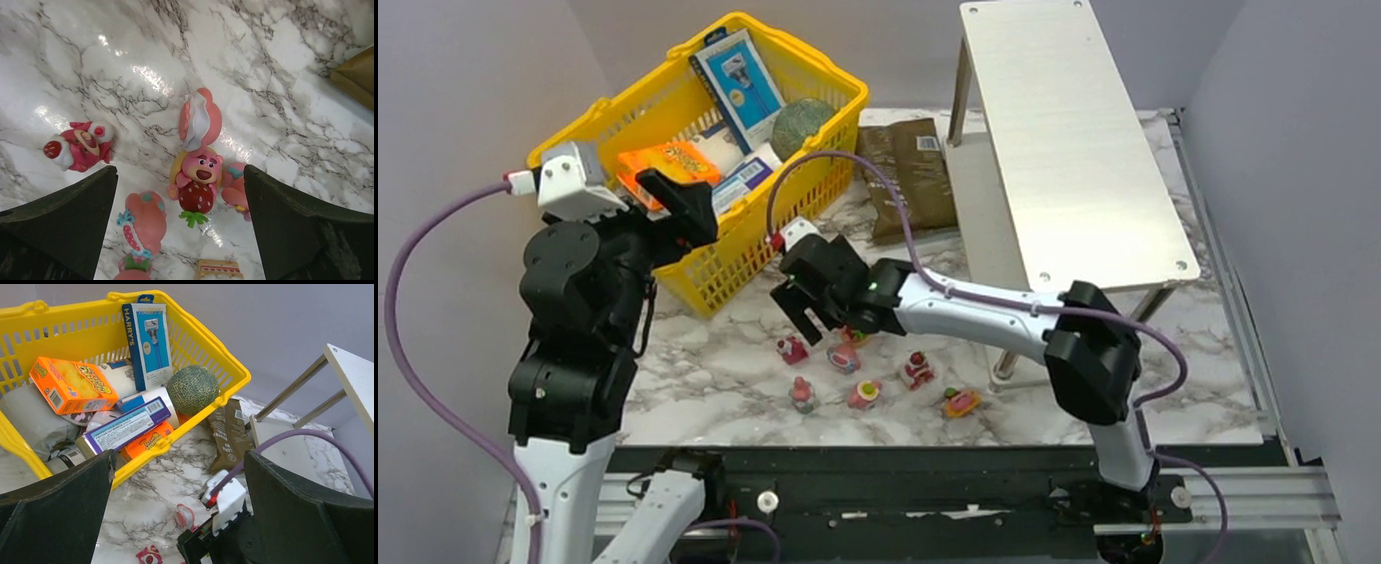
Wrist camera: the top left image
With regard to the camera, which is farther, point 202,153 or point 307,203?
point 202,153

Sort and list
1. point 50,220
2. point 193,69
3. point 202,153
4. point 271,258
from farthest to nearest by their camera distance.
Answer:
point 193,69 → point 202,153 → point 271,258 → point 50,220

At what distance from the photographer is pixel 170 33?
225 mm

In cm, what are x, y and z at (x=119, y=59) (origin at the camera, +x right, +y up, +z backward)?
(-6.8, 8.0, -22.3)

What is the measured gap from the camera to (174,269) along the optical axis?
0.847 ft

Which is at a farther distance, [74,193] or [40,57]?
[40,57]

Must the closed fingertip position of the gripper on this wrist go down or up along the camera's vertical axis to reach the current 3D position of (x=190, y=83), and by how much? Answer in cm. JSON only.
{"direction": "up", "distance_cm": 7.8}

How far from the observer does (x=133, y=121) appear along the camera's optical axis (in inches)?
9.13

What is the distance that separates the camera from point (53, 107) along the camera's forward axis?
22.1 centimetres

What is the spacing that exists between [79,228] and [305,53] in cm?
26.3

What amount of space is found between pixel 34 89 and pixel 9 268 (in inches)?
7.87

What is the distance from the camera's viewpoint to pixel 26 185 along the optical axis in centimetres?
22.7

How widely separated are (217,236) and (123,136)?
15.2 cm

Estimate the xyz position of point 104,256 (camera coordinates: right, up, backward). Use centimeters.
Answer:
(-9.1, -12.5, -24.6)

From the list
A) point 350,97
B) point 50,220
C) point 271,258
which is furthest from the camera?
point 350,97

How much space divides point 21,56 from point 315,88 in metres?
0.30

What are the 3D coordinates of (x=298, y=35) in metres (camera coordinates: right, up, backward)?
(0.117, 0.112, -0.241)

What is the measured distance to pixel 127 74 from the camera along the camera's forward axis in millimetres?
225

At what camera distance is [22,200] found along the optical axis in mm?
228

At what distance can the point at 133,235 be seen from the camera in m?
0.19

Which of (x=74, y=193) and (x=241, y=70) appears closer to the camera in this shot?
(x=74, y=193)

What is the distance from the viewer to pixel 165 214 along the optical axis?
213 millimetres

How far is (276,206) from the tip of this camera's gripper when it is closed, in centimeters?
7.0

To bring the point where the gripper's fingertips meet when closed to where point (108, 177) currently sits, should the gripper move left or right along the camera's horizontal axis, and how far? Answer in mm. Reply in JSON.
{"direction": "left", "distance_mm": 41}

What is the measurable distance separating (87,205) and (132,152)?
0.13 metres

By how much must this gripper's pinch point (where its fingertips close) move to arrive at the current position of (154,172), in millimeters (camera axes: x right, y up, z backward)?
(-30, -14, -92)
